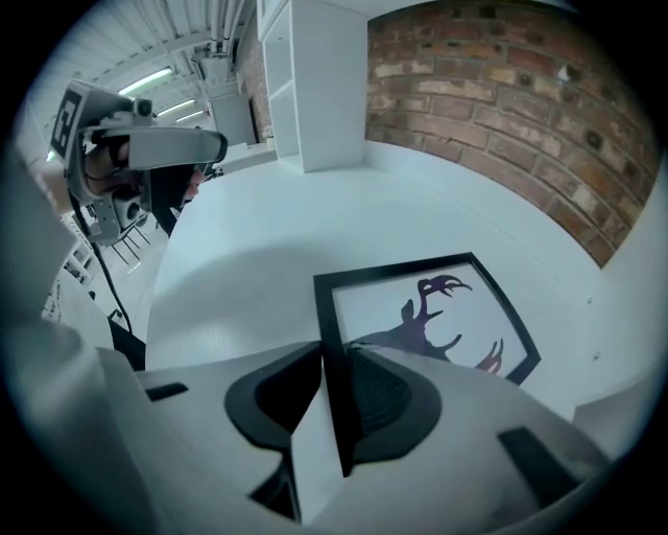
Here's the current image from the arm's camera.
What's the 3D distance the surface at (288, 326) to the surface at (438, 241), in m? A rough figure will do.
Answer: roughly 0.22m
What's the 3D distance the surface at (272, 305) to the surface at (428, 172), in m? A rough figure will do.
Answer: roughly 0.44m
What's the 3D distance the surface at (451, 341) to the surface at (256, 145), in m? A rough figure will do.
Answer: roughly 2.08m
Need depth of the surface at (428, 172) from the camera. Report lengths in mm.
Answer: Estimated at 324mm.
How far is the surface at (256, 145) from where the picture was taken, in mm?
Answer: I'd say 1387mm.
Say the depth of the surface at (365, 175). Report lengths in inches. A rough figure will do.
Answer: Depth: 15in.
